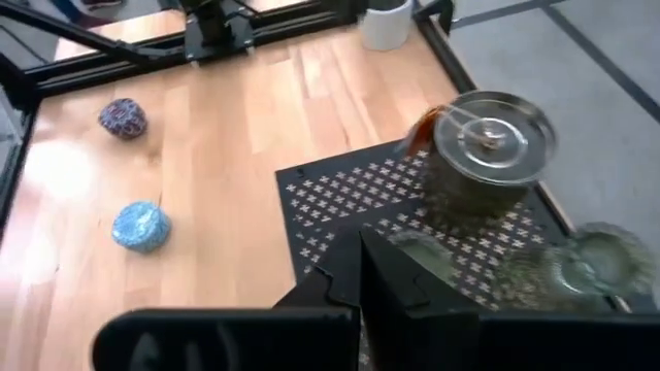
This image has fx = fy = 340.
further back: point (217, 272) or point (284, 76) = point (284, 76)
camera-to-point (133, 304) distance (inches) = 16.2
viewer distance to point (439, 63) (inches) = 22.1
